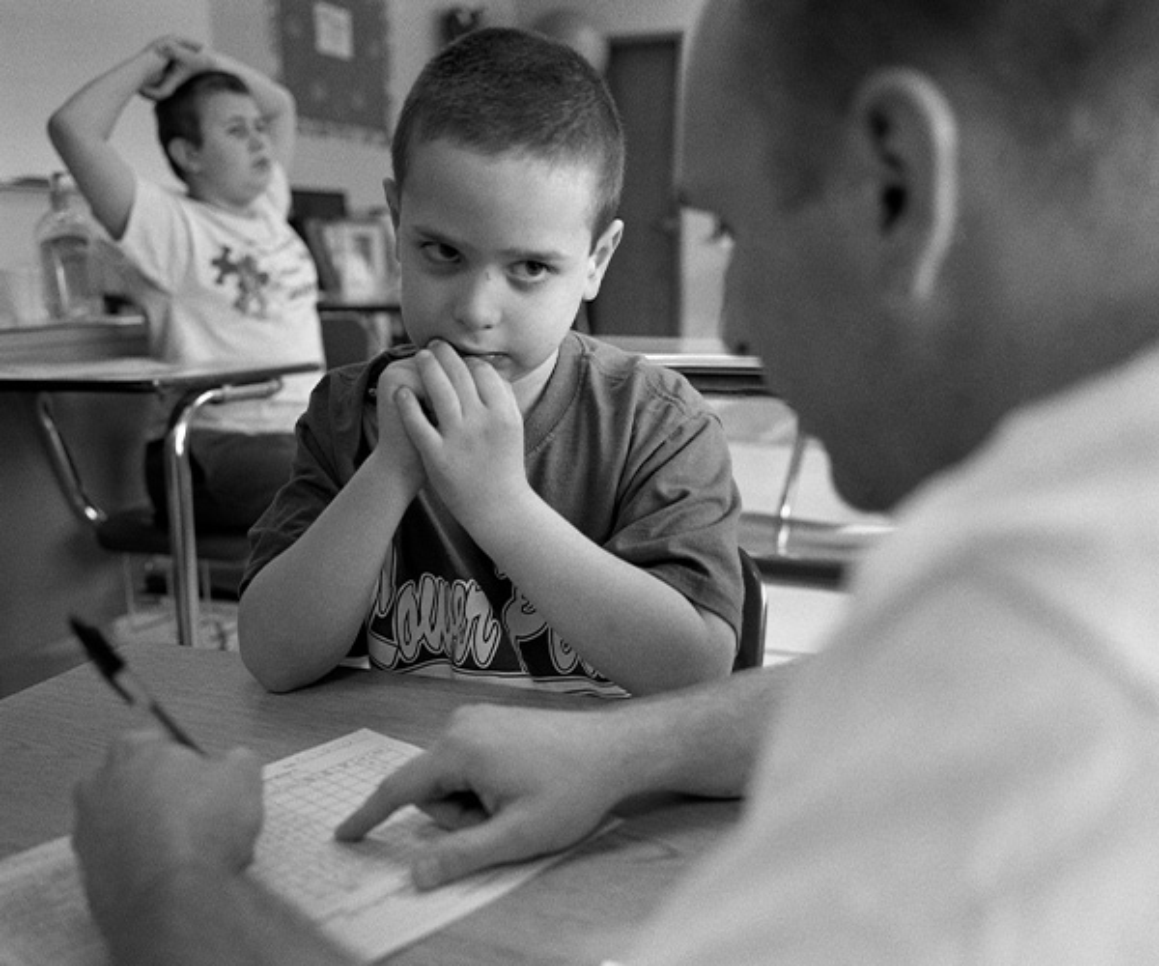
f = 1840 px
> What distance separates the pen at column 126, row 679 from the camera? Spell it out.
ninety-nine centimetres
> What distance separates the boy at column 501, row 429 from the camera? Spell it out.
one hundred twenty-five centimetres
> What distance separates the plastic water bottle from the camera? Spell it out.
three hundred two centimetres
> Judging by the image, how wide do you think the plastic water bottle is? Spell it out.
nine centimetres
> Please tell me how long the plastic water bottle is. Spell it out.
twenty-four centimetres
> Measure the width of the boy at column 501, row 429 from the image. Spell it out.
thirty centimetres
